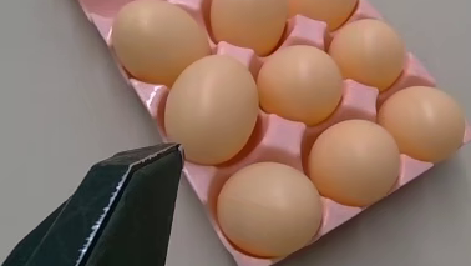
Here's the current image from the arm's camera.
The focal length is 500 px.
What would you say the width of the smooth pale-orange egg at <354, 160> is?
3.9 centimeters.
